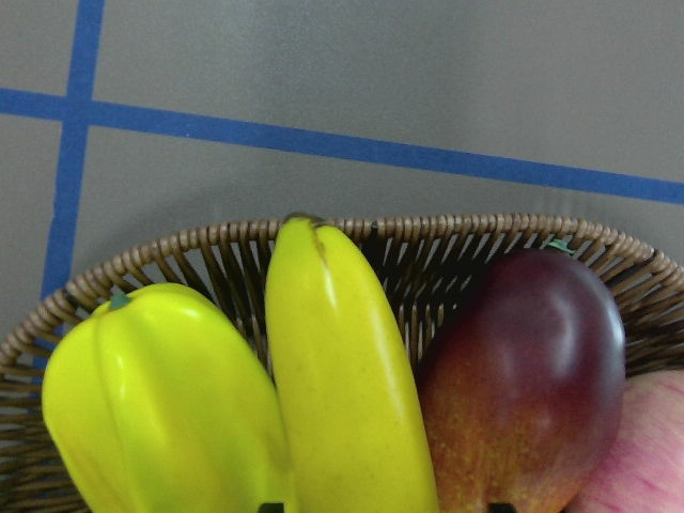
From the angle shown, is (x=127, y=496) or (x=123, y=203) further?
(x=123, y=203)

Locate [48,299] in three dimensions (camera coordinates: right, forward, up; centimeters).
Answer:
(-9.5, 16.0, -1.5)

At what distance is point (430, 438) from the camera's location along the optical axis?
0.166 m

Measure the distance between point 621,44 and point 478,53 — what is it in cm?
7.0

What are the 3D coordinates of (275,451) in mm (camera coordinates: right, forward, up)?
(-20, 146, -58)

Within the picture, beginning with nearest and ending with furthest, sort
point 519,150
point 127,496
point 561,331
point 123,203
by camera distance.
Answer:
point 127,496
point 561,331
point 123,203
point 519,150

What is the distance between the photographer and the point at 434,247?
185mm

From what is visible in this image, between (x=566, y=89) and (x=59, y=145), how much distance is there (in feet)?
0.721

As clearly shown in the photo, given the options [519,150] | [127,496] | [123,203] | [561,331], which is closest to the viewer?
[127,496]

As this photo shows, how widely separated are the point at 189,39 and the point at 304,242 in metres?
0.116

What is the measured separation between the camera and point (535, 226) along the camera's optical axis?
0.563 feet

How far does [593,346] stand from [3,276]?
0.719 feet

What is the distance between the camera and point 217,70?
20.5 centimetres

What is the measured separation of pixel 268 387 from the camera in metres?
0.150

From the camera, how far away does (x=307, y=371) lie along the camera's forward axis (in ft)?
0.452

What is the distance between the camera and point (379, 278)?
19.5 cm

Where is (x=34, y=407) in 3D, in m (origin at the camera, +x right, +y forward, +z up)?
(-0.108, 0.173, -0.054)

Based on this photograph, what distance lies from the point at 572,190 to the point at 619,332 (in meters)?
0.083

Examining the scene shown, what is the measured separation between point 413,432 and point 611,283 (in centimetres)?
10.9

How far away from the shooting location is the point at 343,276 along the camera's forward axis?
0.455 ft

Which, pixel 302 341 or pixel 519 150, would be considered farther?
pixel 519 150

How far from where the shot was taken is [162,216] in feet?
0.666

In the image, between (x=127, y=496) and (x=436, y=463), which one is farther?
(x=436, y=463)
